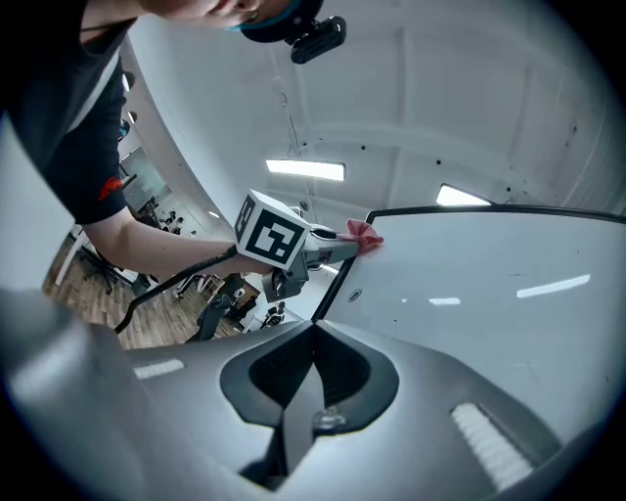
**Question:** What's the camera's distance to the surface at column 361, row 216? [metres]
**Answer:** Measured from the camera, the surface at column 361, row 216 is 2.66 meters away.

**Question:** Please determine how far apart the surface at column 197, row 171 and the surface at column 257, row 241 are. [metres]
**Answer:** The vector from the surface at column 197, row 171 to the surface at column 257, row 241 has a length of 3.04 meters.

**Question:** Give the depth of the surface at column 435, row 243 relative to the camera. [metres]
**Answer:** Along the camera's viewing axis, the surface at column 435, row 243 is 0.21 meters out.

